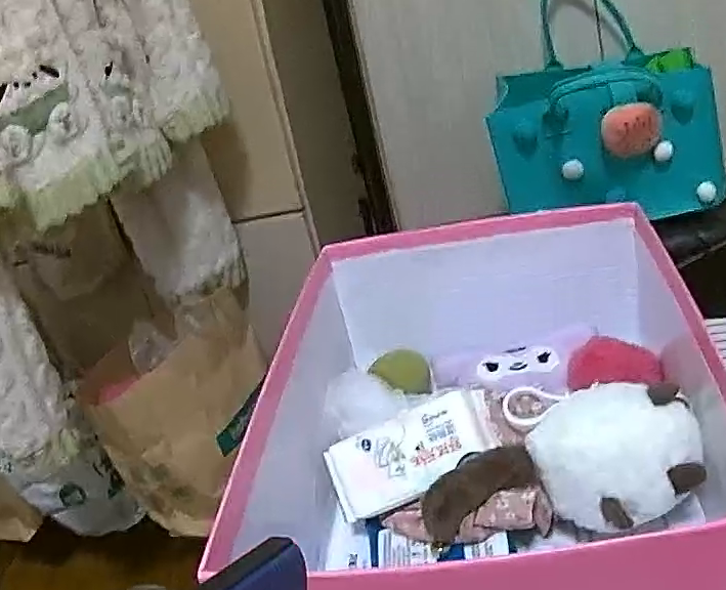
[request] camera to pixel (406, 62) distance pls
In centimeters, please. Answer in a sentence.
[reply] The range from the camera to pixel (406, 62) is 109.6 cm.
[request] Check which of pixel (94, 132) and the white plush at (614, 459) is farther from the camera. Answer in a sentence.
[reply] Comparing the white plush at (614, 459) and pixel (94, 132), the more distant object is pixel (94, 132).
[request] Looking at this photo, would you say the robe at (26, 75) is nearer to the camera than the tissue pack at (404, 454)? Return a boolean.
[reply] False
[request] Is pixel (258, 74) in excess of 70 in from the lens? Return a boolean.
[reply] False
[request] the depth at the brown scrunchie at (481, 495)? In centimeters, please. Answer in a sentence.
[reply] The range from the camera to the brown scrunchie at (481, 495) is 34.7 cm.
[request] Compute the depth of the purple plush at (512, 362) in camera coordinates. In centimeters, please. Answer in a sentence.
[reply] The purple plush at (512, 362) appears at a camera distance of 45.2 cm.
